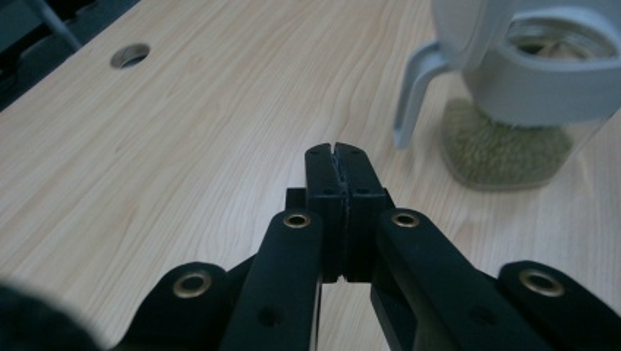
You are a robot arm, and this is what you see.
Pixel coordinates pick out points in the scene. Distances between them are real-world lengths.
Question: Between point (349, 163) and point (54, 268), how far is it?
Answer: 9.8 in

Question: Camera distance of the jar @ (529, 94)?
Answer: 5.6 in

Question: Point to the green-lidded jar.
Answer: I can't spot any green-lidded jar.

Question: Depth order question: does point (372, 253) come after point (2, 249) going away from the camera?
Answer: no

